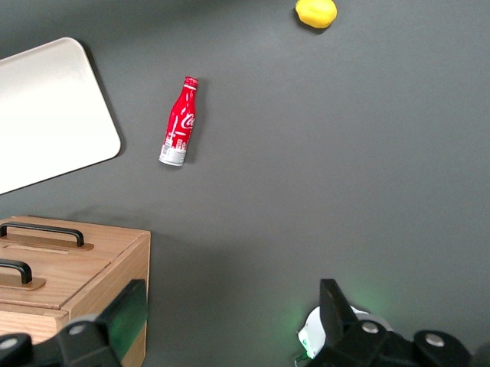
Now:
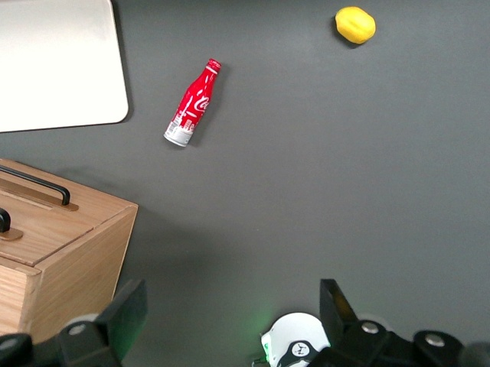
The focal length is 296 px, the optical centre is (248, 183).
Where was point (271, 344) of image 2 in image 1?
[308, 339]
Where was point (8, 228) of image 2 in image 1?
[31, 279]
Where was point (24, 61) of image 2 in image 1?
[16, 120]
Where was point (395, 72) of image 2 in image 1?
[367, 46]
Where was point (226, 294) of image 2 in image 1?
[254, 299]
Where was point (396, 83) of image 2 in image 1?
[371, 57]
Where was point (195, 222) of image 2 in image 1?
[208, 236]
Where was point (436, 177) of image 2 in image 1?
[432, 138]
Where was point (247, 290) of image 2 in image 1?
[274, 291]
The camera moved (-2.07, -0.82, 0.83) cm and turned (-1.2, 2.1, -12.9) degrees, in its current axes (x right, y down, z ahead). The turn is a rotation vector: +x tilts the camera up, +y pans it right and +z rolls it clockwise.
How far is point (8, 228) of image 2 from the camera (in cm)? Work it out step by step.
Match in image 1: (31, 279)
Lens distortion: small
Corrected for the turn = (31, 279) rotated by (1.2, -2.1, 12.9) degrees = (-1, 222)
Parallax in x = -1 - 8 = -9 px, too small to triangulate
Depth by eye ≈ 42.4 cm
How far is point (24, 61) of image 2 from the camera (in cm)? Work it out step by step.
Match in image 1: (16, 120)
Lens distortion: small
Corrected for the turn = (16, 120) rotated by (1.2, -2.1, 12.9) degrees = (18, 58)
Parallax in x = 18 - 24 = -6 px, too small to triangulate
Depth by eye ≈ 62.3 cm
